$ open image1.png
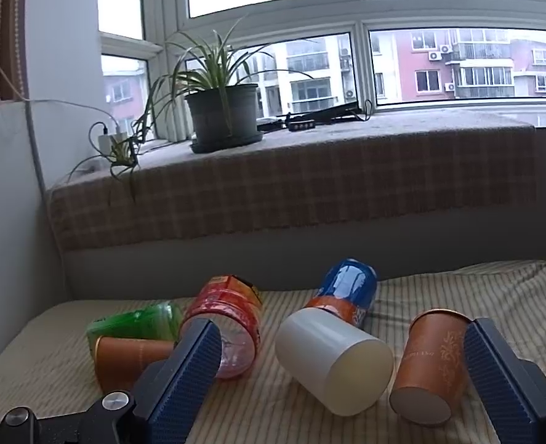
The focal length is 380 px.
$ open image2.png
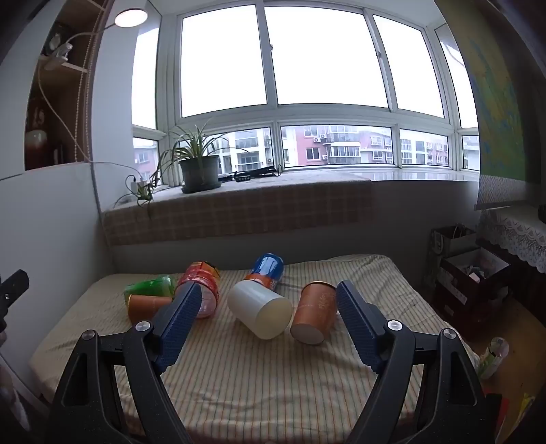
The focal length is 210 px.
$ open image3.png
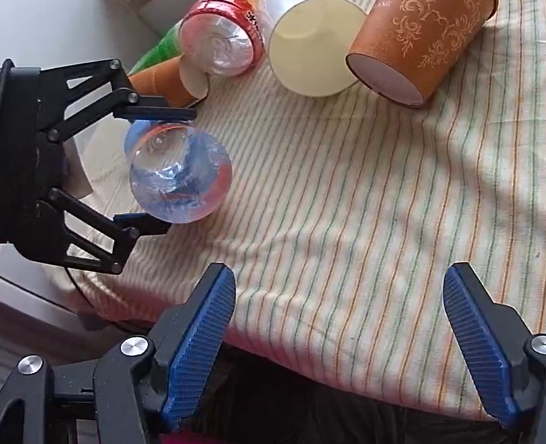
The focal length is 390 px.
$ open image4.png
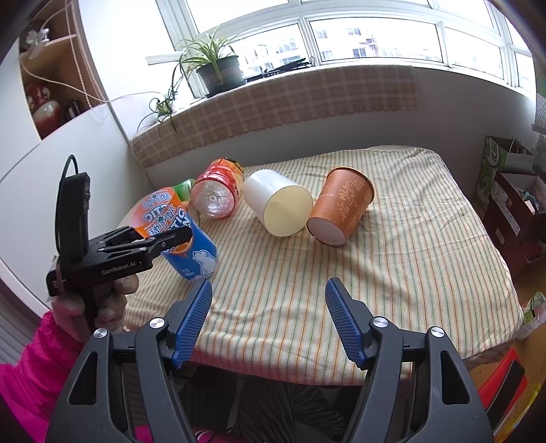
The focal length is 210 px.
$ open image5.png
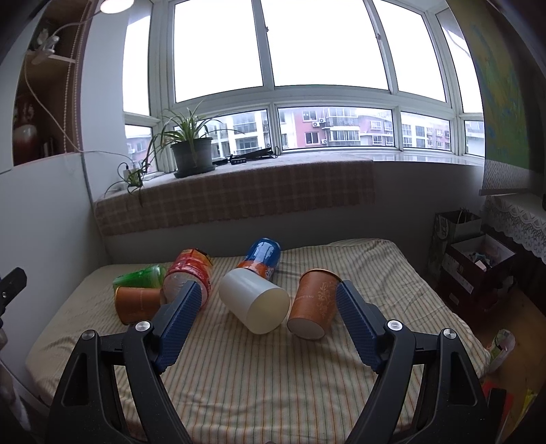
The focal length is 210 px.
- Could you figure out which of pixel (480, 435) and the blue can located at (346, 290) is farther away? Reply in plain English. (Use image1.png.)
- Ranking pixel (480, 435) and the blue can located at (346, 290) by depth, the farther comes out as the blue can located at (346, 290).
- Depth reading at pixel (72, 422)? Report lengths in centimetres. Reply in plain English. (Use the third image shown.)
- Relative to the camera, pixel (72, 422) sits at a depth of 7.4 cm.
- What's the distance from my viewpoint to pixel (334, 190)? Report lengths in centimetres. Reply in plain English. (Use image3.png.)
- Looking through the camera, pixel (334, 190) is about 22.1 cm away.
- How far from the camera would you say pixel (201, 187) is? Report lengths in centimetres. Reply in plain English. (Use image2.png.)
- Pixel (201, 187) sits 67.3 cm from the camera.
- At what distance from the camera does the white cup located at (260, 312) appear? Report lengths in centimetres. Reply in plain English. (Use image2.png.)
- The range from the camera to the white cup located at (260, 312) is 27.3 cm.
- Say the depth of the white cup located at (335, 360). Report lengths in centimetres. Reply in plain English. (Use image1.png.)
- The depth of the white cup located at (335, 360) is 26.9 cm.
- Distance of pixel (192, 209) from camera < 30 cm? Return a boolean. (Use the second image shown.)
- false
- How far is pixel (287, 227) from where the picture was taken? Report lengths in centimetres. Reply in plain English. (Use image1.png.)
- The distance between the lens and pixel (287, 227) is 61.6 cm.
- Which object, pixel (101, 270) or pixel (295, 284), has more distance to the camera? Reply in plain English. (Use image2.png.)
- Between pixel (101, 270) and pixel (295, 284), the more distant from the lens is pixel (101, 270).
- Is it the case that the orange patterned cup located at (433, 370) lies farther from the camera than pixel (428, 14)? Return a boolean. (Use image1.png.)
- false
